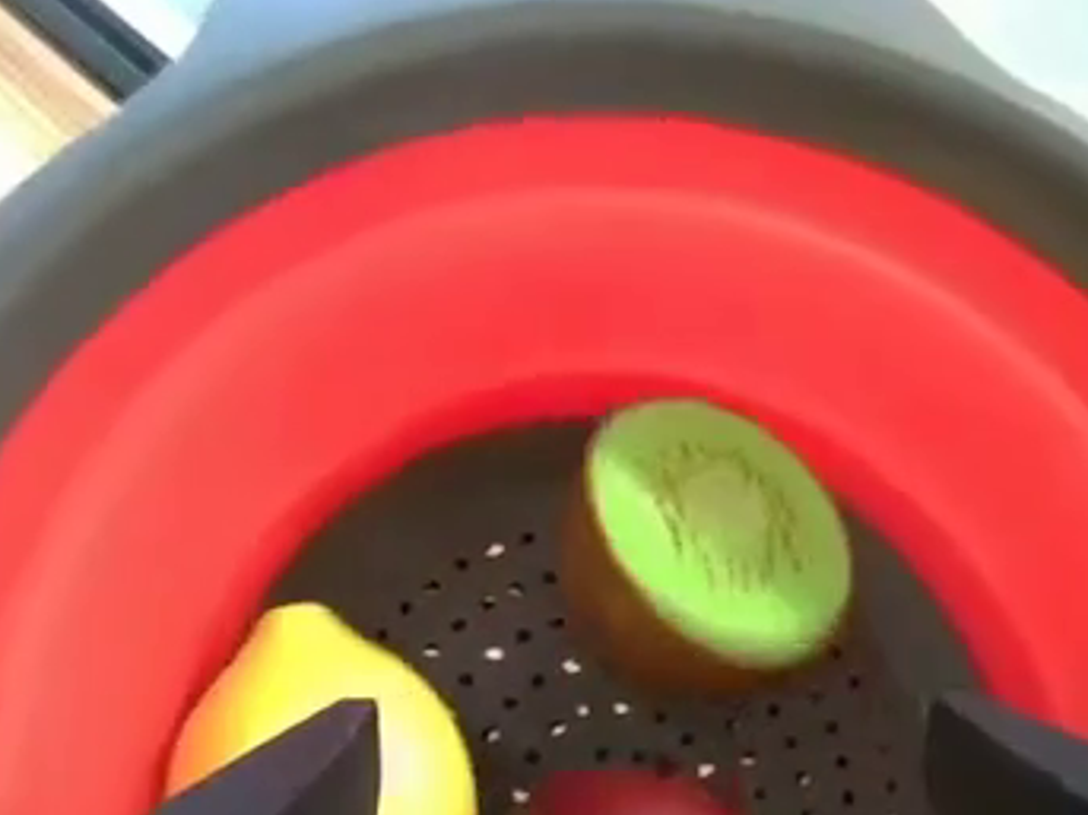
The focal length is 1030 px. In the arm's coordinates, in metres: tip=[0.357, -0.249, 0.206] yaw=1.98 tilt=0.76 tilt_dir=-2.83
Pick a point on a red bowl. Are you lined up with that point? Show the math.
Red bowl: pixel (1064, 461)
Going straight down, the gripper lands at: (633, 786)
Offset right in the picture ≈ 0.068 m
Offset up in the picture ≈ 0.051 m
Picture right, in the arm's axes = (cos(yaw), sin(yaw)) = (cos(1.98), sin(1.98)) = (-0.398, 0.917)
Picture up, in the arm's axes = (-sin(yaw), cos(yaw)) = (-0.917, -0.398)
Move = offset right × picture right + offset up × picture up = 0.068 × (-0.398, 0.917) + 0.051 × (-0.917, -0.398) = (-0.074, 0.042) m
Goal = tip + move = (0.357, -0.249) + (-0.074, 0.042) = (0.283, -0.207) m
Length of the move = √((-0.074)² + 0.042²) = 0.085 m
Lined up (within 0.02 m)? 0.085 ≥ 0.02, so no
